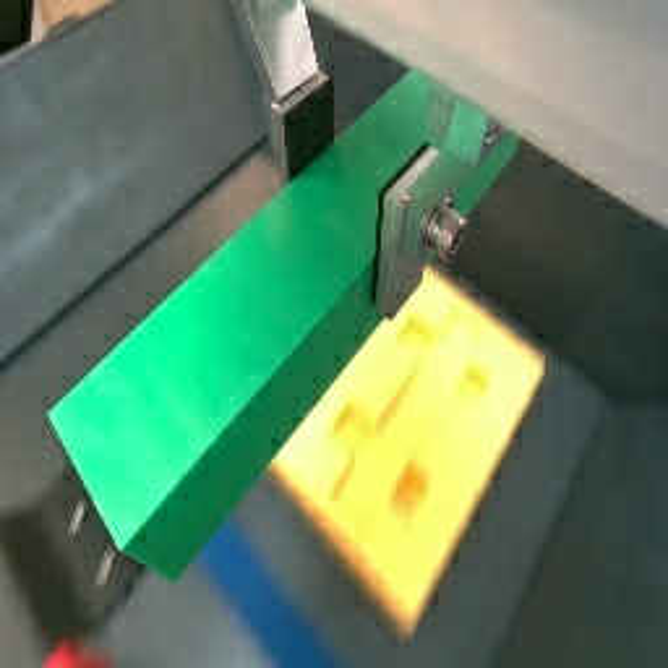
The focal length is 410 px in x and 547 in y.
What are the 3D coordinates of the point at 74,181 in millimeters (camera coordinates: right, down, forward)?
(-313, -142, 501)

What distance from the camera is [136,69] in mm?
532

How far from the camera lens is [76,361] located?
0.472 m

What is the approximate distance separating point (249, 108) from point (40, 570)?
0.507 m

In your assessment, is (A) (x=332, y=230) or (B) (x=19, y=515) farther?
(B) (x=19, y=515)

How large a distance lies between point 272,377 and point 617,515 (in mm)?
381

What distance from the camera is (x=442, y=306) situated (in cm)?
43.1

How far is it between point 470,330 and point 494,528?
5.86 inches

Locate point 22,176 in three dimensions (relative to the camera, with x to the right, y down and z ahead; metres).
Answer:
(-0.358, -0.139, 0.474)

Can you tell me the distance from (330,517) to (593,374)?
1.024 ft

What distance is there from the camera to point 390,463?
371 mm

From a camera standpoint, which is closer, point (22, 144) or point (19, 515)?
point (19, 515)

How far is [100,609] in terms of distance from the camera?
358 mm

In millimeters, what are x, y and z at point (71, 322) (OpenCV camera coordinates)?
(-313, -11, 496)

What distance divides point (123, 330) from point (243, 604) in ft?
0.960

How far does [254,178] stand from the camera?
0.600 m

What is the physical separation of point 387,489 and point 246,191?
383 millimetres

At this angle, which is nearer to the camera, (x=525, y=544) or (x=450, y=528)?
(x=450, y=528)

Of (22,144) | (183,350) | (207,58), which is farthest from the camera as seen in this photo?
(207,58)

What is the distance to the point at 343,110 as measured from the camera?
0.519 m

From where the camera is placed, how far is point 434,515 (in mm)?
342

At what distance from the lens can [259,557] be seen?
1.253 ft

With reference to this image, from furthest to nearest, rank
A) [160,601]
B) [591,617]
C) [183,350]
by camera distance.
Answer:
[160,601], [591,617], [183,350]
